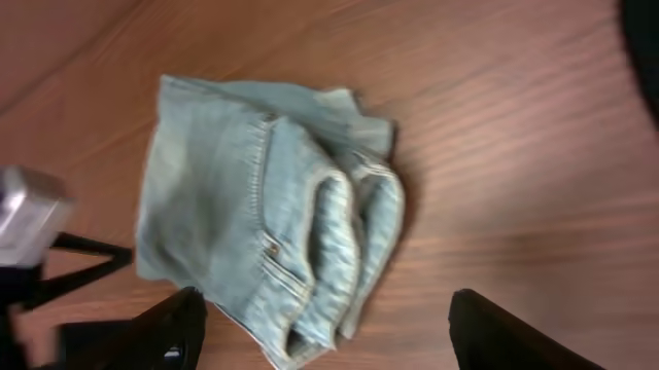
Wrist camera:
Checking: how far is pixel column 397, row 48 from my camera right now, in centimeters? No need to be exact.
about 28 cm
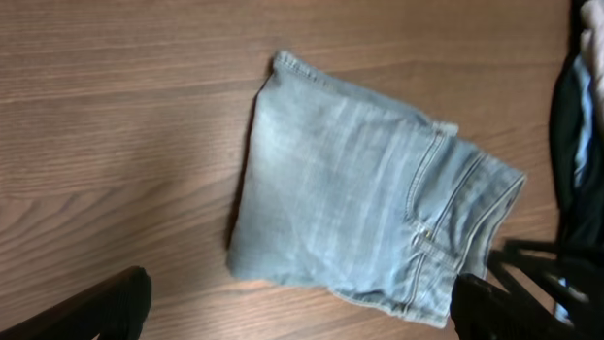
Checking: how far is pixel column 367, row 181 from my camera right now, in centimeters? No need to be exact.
about 38 cm
